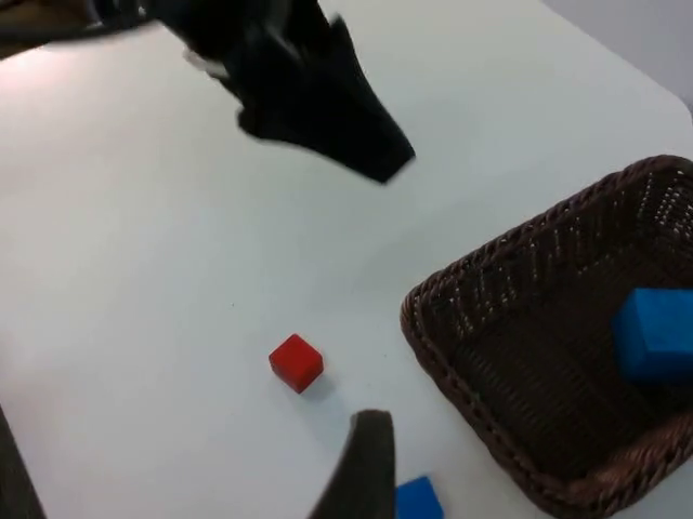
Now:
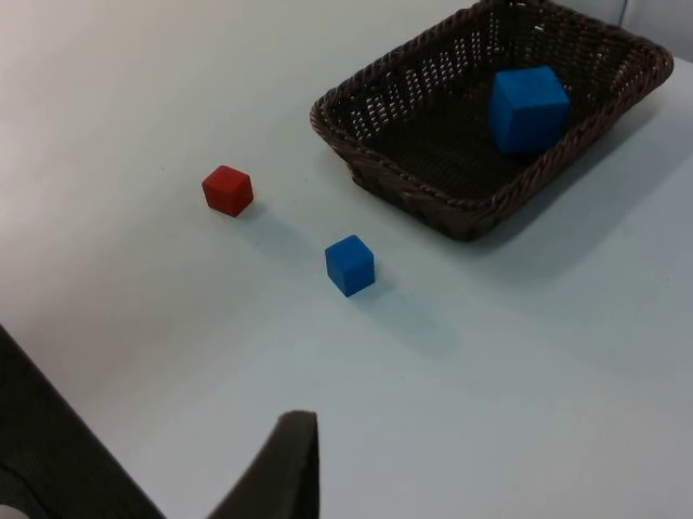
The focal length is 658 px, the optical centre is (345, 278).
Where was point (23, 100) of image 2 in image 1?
[104, 178]
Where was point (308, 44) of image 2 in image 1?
[419, 152]
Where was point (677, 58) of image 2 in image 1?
out of view
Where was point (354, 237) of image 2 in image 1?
[426, 480]
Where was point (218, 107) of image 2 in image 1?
[306, 228]
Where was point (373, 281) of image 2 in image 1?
out of view
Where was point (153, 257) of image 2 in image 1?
[204, 435]
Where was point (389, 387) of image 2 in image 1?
out of view
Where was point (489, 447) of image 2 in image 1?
out of view
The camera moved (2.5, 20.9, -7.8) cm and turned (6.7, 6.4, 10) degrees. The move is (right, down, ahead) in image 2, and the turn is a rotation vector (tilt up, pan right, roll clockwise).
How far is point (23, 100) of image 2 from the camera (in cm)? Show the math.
Match in image 1: (104, 178)
Lens distortion: small
Without the rotation = (104, 178) rotated by (-6.7, -6.4, -10) degrees = (11, 304)
Parallax in y = 304 − 100 = 204 px
Pixels from centre = 304 − 278 = 26 px
Depth = (focal length × move down − pixels from centre × move ahead) / parallax = (658 × 20.9 − 26 × (-7.8)) / 204 = (13752.2 − (-202.8)) / 204 = 13955 / 204 = 68.4 cm
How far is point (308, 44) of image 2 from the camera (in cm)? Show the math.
Match in image 1: (419, 152)
Lens distortion: small
Without the rotation = (419, 152) rotated by (-6.7, -6.4, -10) degrees = (329, 226)
Parallax in y = 226 − 44 = 182 px
Pixels from centre = 226 − 278 = -52 px
Depth = (focal length × move down − pixels from centre × move ahead) / parallax = (658 × 20.9 − (-52) × (-7.8)) / 182 = (13752.2 − 405.6) / 182 = 13346.6 / 182 = 73.3 cm
